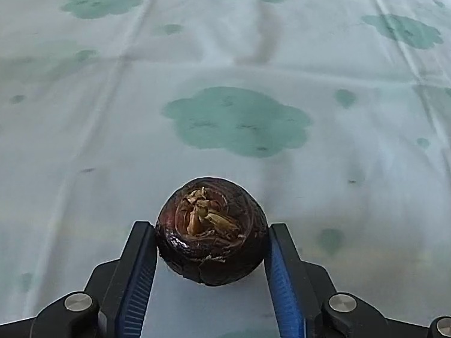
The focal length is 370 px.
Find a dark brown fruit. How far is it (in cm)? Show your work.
Location: (211, 227)
Endpoints: (173, 194), (250, 271)
Size in pixels = √((250 − 173)² + (271 − 194)²) = 109 px
Actual size ≈ 3.5 cm
Distance = focal length × actual size / size in pixels = 370 × 3.5 / 109 = 11.9 cm
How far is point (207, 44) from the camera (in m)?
0.222
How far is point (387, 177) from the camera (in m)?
0.158
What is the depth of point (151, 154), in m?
0.167
